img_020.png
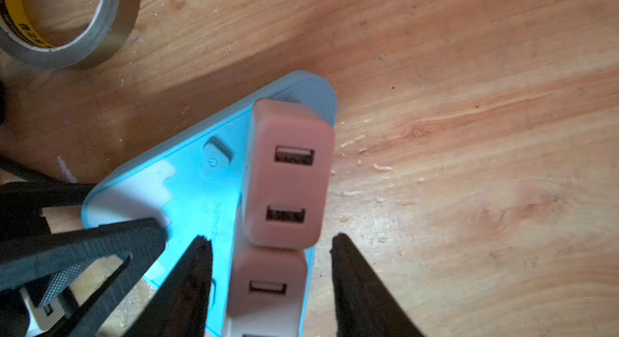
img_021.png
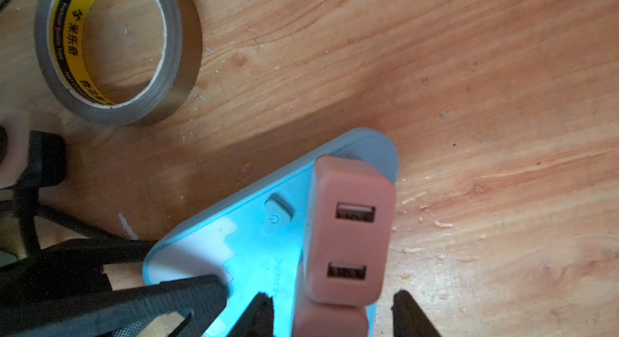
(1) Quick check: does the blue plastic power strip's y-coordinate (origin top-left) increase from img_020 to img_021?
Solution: yes
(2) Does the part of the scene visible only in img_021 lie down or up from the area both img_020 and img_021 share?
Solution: up
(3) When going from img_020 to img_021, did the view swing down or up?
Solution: up
